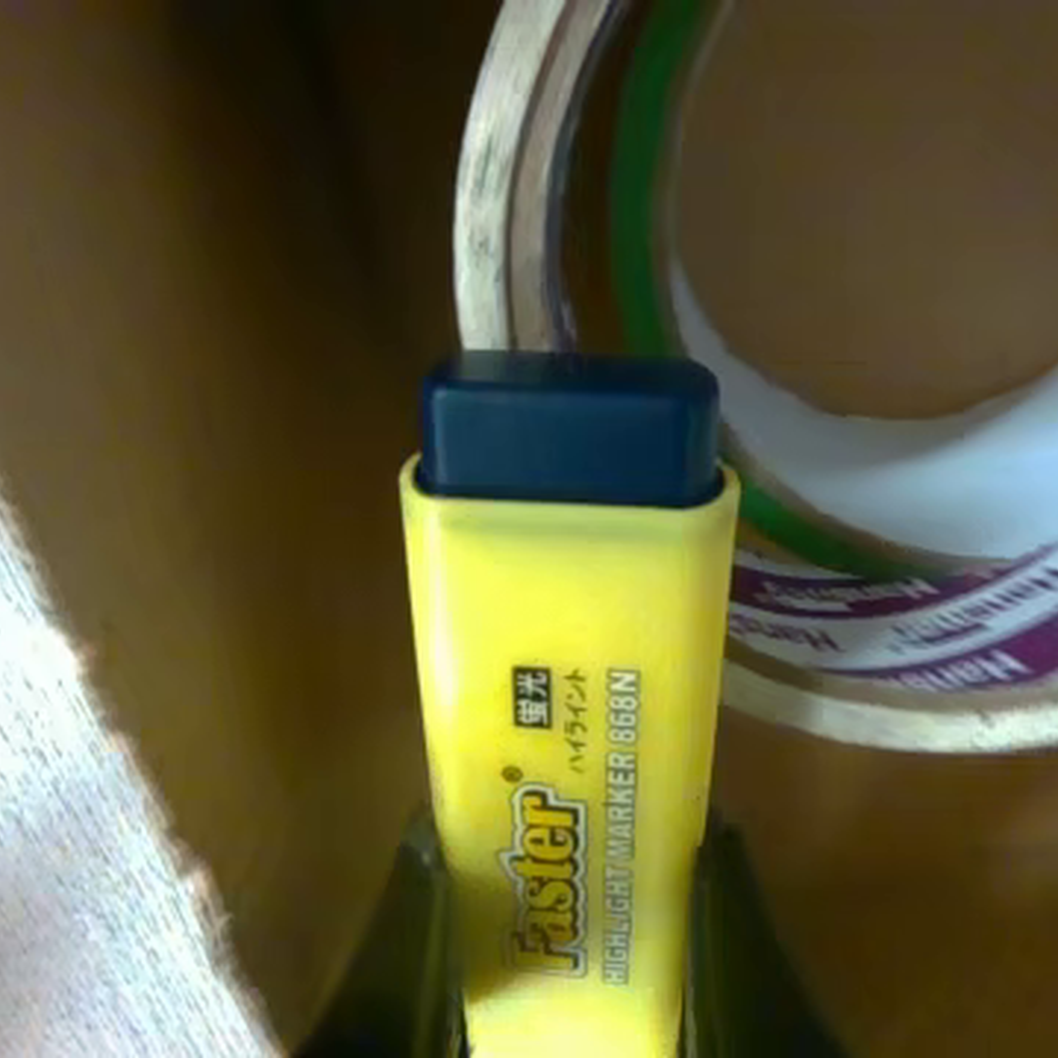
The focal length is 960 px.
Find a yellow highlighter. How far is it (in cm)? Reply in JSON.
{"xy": [571, 489], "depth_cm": 6.6}
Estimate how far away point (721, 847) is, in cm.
7.7
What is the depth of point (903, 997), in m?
0.173
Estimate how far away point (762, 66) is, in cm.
13.6
